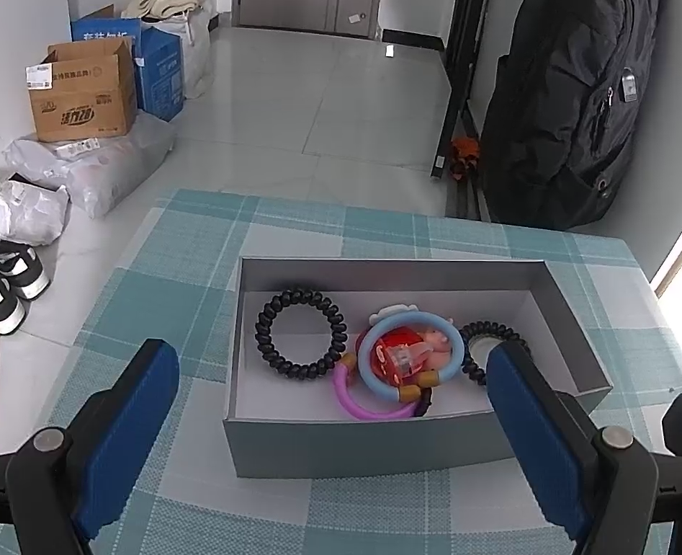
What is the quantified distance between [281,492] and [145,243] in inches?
8.12

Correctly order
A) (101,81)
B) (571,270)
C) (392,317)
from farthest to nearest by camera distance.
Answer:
1. (101,81)
2. (571,270)
3. (392,317)

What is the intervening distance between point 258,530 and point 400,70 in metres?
2.025

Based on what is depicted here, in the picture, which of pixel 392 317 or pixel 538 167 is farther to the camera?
pixel 538 167

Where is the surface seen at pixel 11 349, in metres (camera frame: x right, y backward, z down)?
(-0.609, -0.653, 0.152)

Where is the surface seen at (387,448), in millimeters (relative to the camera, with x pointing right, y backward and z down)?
(20, -183, 75)

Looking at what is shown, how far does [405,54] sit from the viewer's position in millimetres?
2081

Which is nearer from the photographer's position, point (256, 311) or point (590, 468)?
point (590, 468)

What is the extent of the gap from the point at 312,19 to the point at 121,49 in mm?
1597

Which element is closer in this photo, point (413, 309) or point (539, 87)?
point (413, 309)

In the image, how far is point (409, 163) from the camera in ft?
4.126

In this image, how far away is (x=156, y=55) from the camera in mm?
1091

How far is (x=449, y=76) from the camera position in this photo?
1.869 metres

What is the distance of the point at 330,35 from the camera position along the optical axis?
2199mm

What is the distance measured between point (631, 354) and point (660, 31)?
1.353 feet

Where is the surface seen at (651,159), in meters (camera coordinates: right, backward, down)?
(0.389, -0.440, -0.135)

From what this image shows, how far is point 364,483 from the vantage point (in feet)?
0.672

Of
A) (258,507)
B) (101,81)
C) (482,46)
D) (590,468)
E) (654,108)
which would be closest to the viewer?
(590,468)

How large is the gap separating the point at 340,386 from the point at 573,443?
0.163m

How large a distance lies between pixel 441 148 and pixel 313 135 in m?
0.421

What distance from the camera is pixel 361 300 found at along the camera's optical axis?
9.82 inches

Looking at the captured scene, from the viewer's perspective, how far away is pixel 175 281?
28.6 cm

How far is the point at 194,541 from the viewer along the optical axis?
0.171 m
